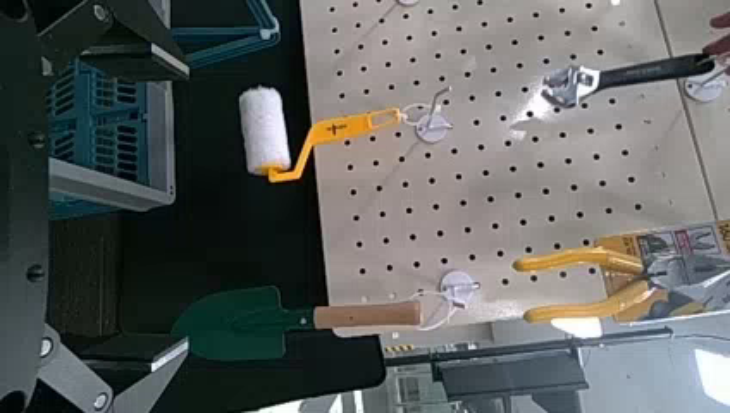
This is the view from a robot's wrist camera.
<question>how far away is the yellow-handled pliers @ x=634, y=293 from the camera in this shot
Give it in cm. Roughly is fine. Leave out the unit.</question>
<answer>29</answer>
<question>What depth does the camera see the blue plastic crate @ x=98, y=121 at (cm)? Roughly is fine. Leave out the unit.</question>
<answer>35</answer>
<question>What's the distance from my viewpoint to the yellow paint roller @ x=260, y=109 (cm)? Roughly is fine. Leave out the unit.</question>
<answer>36</answer>
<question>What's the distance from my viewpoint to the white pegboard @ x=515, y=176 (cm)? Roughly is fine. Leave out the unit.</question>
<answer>40</answer>
